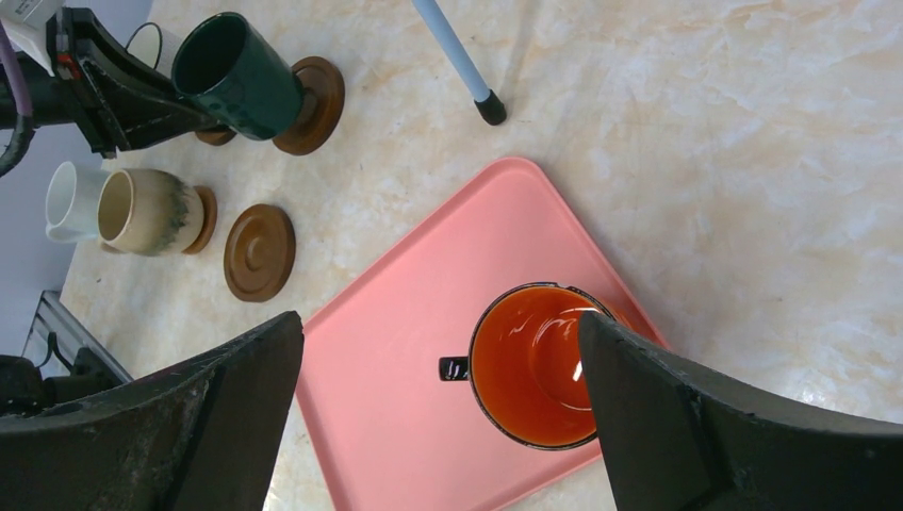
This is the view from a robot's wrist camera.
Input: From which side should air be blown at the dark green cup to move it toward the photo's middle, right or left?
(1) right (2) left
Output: (2)
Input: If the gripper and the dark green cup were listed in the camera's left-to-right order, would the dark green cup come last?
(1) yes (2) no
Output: (2)
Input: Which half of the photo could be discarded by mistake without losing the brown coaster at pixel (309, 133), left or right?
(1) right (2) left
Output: (1)
